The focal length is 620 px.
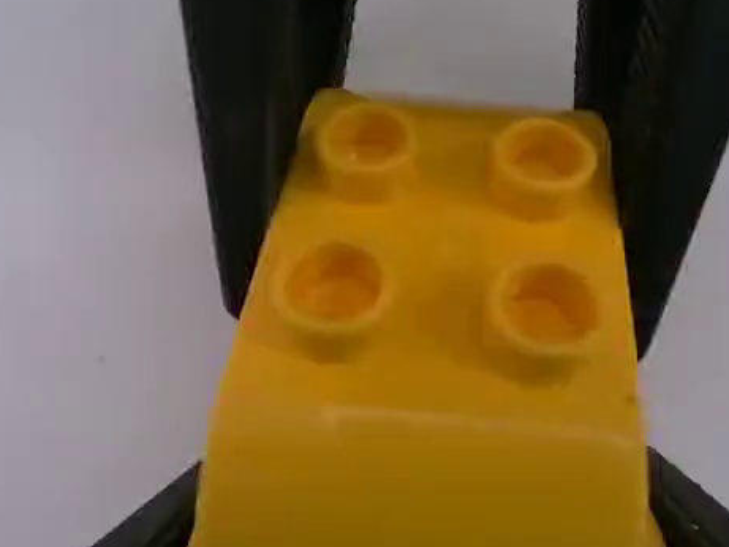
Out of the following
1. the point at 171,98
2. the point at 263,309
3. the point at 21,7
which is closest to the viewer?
the point at 263,309

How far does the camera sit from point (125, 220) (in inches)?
5.46

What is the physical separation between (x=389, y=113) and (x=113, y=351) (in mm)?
82

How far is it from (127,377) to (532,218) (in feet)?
0.288

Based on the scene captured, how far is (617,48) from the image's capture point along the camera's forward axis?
0.079 metres

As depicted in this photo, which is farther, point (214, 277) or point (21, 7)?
point (21, 7)

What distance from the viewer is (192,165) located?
0.147 meters

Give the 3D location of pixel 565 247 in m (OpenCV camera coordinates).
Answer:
(0.020, -0.003, 0.059)

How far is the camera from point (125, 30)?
0.571 feet

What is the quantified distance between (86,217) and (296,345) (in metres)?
0.104

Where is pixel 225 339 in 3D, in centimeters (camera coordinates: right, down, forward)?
(-2.7, 1.3, 12.2)

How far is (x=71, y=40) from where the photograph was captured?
173 mm

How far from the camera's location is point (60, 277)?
0.432 feet

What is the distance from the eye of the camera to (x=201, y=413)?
115 mm

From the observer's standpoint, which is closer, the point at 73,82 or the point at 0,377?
the point at 0,377

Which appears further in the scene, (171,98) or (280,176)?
(171,98)

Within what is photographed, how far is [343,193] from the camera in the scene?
0.062 m

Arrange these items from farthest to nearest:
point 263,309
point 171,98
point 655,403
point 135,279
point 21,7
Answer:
1. point 21,7
2. point 171,98
3. point 135,279
4. point 655,403
5. point 263,309

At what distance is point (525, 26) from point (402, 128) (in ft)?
0.413

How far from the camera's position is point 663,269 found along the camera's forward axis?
62mm

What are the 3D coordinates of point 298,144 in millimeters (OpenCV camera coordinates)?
(-7, -14, 66)

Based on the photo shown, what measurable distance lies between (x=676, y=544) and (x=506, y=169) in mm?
46

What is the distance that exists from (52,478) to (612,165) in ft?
0.337
